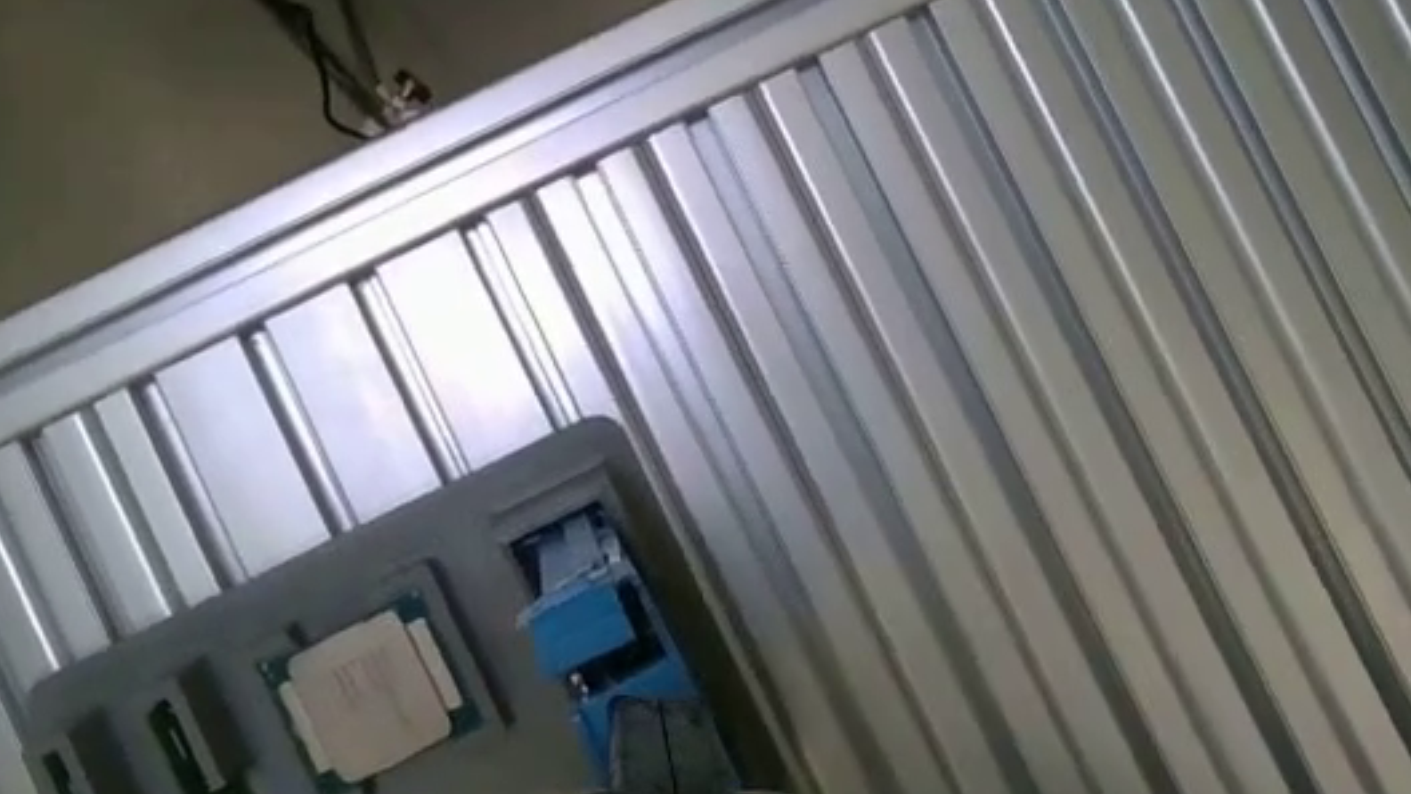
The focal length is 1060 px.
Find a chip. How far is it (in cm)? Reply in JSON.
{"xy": [364, 699], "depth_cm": 30.9}
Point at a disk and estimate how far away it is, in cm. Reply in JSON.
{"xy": [583, 618], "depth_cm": 17.4}
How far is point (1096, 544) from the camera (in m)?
0.33
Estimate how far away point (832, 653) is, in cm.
33.1
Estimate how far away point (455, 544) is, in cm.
32.7
